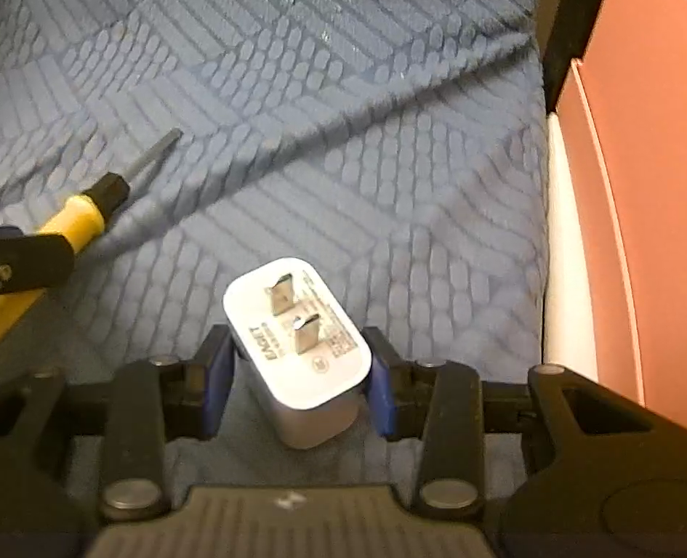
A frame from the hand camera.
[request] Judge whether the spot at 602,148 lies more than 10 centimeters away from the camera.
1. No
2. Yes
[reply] 2
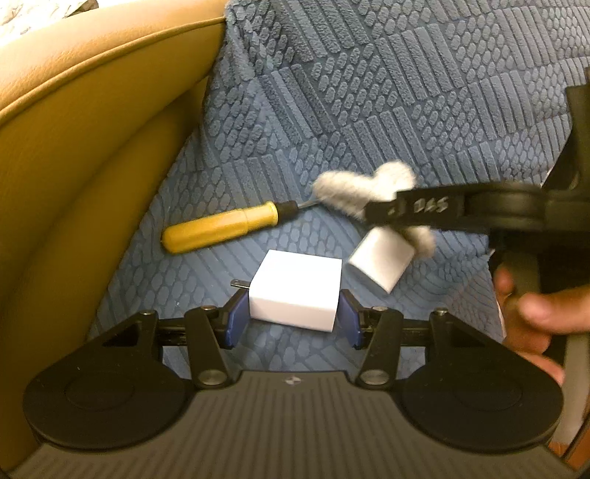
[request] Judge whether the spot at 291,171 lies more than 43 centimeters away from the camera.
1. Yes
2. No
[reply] 2
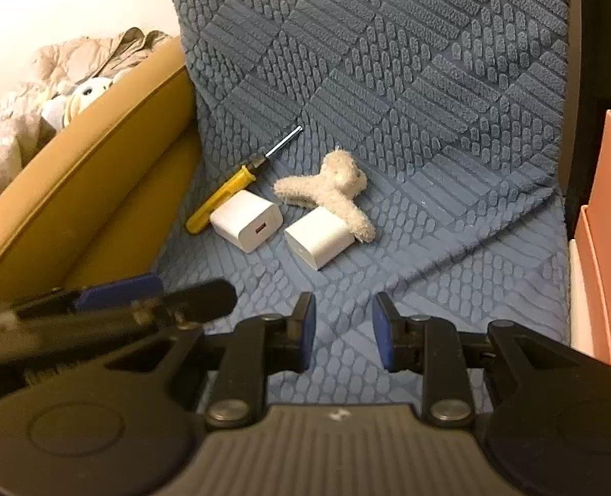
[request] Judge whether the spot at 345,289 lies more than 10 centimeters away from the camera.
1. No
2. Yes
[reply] 2
